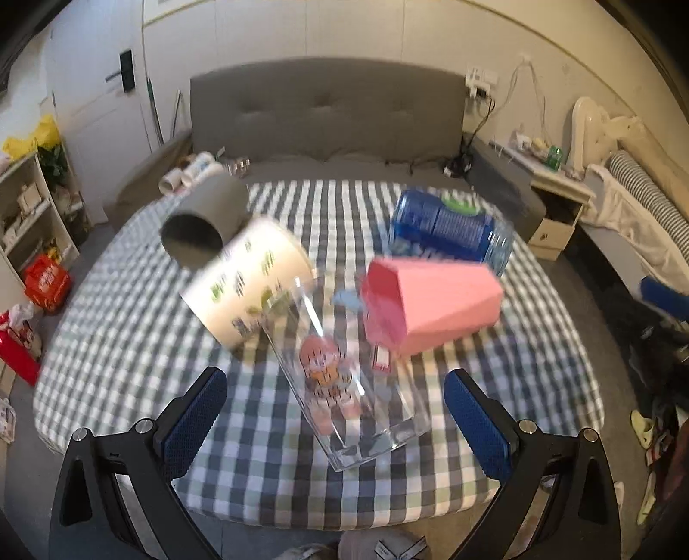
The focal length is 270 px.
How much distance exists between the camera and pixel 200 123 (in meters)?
0.853

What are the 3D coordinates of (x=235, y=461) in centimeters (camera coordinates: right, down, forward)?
(-6.1, 10.2, 13.1)

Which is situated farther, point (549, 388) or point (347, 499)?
point (549, 388)

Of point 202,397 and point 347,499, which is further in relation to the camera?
point 347,499

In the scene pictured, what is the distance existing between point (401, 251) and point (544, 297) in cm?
17.4

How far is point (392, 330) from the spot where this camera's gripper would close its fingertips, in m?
0.042

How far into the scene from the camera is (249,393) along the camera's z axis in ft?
0.537

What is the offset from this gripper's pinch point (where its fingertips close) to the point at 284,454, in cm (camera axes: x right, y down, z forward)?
(-3.0, 6.2, 0.7)

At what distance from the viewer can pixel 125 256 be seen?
0.859ft

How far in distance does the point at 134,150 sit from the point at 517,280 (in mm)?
1684

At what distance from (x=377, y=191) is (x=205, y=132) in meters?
0.976

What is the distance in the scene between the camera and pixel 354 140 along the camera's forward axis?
91.7 cm

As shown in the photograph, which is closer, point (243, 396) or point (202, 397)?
point (202, 397)

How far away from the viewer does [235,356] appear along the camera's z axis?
182mm

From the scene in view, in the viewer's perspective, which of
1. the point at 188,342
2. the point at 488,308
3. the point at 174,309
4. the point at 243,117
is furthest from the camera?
the point at 243,117

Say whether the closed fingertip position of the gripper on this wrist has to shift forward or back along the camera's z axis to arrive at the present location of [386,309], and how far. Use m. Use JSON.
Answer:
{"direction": "forward", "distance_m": 0.026}

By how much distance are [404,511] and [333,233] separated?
26.0 cm

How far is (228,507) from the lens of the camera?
0.109 meters

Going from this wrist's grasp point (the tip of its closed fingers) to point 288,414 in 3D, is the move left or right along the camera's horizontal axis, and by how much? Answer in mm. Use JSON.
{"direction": "left", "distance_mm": 29}

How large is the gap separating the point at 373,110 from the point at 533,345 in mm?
1000

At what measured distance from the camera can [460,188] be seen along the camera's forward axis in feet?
2.742

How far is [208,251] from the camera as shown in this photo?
0.257 meters

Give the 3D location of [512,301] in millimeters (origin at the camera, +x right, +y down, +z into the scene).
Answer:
(177, 7, 220)

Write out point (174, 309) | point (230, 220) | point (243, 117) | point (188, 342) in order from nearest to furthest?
point (188, 342) → point (174, 309) → point (230, 220) → point (243, 117)

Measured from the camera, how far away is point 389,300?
15.3cm

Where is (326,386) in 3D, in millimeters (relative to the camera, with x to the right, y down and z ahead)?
(-3, 42, 117)

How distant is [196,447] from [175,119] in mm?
1390
